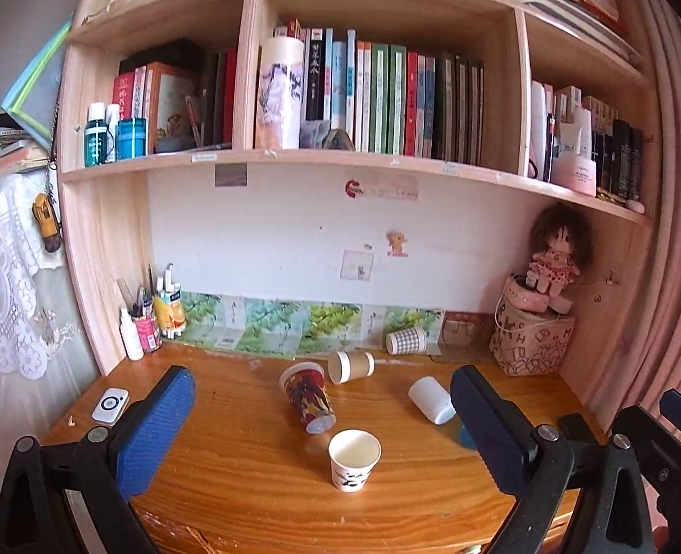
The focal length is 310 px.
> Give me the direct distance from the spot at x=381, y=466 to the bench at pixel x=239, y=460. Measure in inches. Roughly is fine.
9 in.
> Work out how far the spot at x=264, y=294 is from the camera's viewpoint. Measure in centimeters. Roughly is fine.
75 cm.
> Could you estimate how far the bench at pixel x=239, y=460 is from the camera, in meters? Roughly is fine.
0.41 m.
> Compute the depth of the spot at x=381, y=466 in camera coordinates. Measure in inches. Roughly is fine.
17 in.
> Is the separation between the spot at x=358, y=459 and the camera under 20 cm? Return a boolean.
False
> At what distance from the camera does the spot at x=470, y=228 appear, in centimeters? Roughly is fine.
68 cm.
